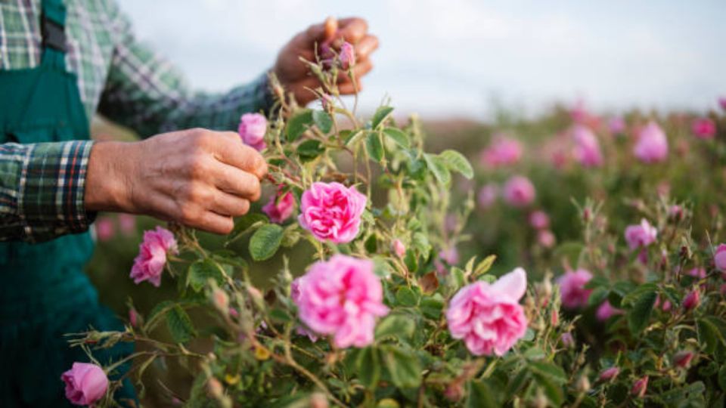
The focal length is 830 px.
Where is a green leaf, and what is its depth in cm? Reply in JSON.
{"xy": [640, 310], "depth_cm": 73.2}
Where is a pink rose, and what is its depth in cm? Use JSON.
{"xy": [341, 300], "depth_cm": 55.4}
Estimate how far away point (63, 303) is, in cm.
94.6
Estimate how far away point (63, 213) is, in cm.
74.1
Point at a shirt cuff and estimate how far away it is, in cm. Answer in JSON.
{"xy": [54, 190], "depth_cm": 73.3}
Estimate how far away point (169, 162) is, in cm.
68.9
